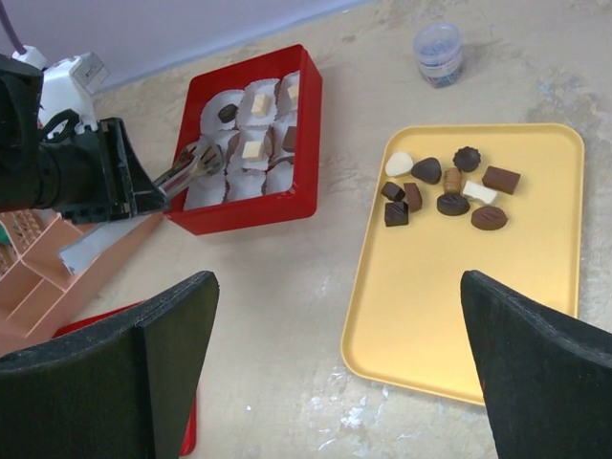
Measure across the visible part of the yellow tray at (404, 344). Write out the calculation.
Physical span: about 22.3 cm
Edges: (368, 229), (577, 277)
Span in the image = sqrt((577 - 368)^2 + (277 - 229)^2) = 214 px
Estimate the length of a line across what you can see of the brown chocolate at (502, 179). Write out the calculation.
Physical span: about 3.4 cm
Edges: (485, 174), (516, 184)
Span in the image = sqrt((516 - 485)^2 + (184 - 174)^2) = 33 px
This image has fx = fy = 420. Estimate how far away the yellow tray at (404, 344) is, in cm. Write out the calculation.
Depth = focal length * physical span / span in the image = 420 * 22.3 / 214 = 43.8 cm
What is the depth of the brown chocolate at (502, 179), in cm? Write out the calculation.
Depth = focal length * physical span / span in the image = 420 * 3.4 / 33 = 43.3 cm
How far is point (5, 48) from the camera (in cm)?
80.1
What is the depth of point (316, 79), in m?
0.596
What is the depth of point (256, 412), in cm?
46.0
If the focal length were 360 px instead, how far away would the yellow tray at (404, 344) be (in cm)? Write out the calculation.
Depth = focal length * physical span / span in the image = 360 * 22.3 / 214 = 37.5 cm
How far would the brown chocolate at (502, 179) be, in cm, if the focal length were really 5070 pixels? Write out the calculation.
Depth = focal length * physical span / span in the image = 5070 * 3.4 / 33 = 522.4 cm
